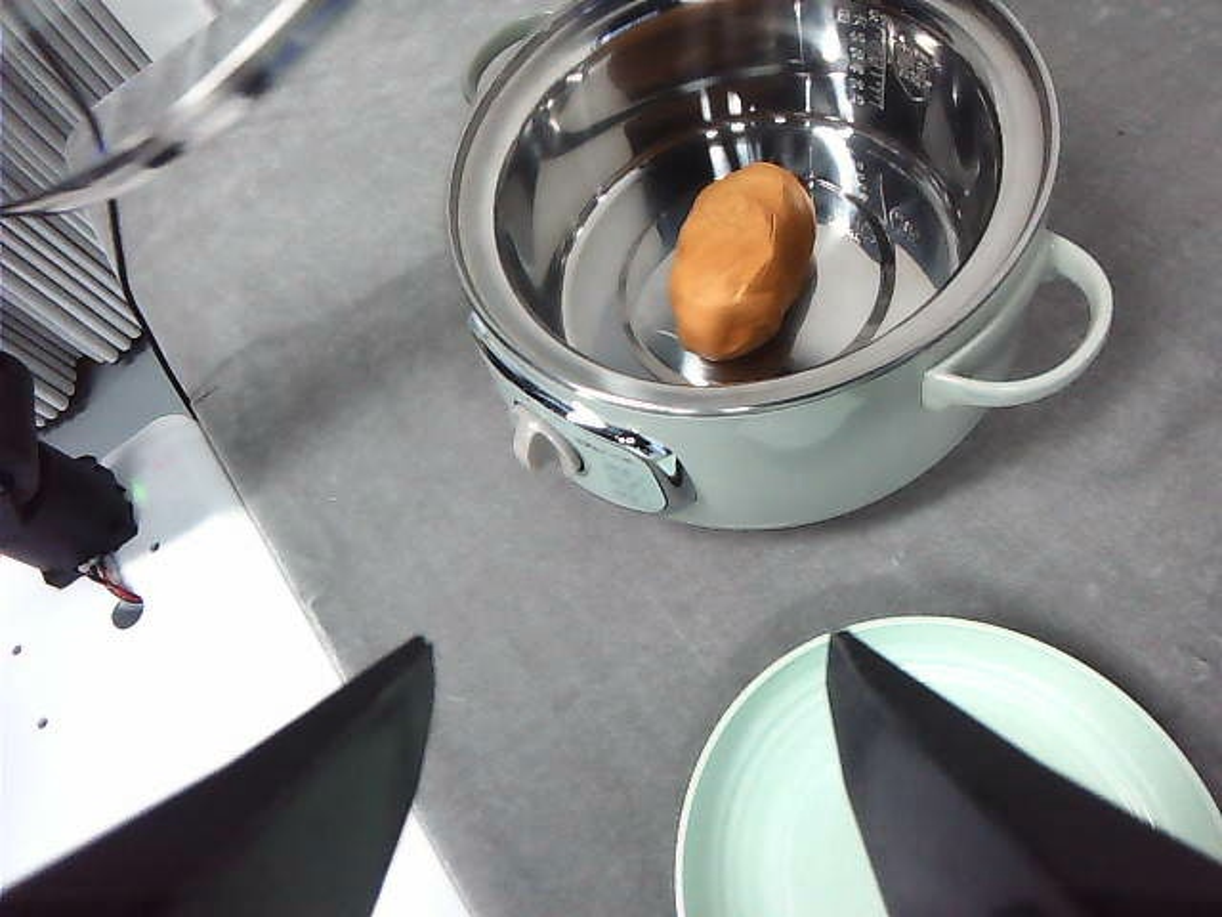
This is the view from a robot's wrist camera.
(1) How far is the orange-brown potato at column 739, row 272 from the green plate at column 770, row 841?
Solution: approx 23.4cm
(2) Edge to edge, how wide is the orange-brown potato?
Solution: 6.0cm
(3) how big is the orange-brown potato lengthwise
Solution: I make the orange-brown potato about 8.8cm.
